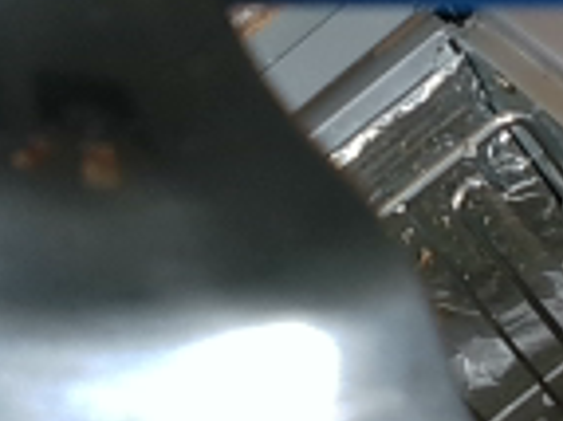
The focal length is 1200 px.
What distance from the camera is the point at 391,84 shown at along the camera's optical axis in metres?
0.31

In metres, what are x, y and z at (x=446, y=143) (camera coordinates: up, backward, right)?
(0.018, -0.314, 0.043)

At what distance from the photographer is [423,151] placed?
1.032ft

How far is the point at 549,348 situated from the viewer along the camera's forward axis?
352 millimetres

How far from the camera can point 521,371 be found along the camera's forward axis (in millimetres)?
353

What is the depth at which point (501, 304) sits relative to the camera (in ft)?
1.14

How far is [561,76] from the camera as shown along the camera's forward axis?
0.824 ft

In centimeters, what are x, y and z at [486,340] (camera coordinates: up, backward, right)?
(-3.8, -34.9, 6.0)

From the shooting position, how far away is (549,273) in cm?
34.5

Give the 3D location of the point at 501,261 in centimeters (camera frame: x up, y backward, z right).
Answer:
(-1.5, -34.1, 6.3)

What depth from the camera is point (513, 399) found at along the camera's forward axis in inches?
13.99

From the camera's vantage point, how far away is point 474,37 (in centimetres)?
28.8
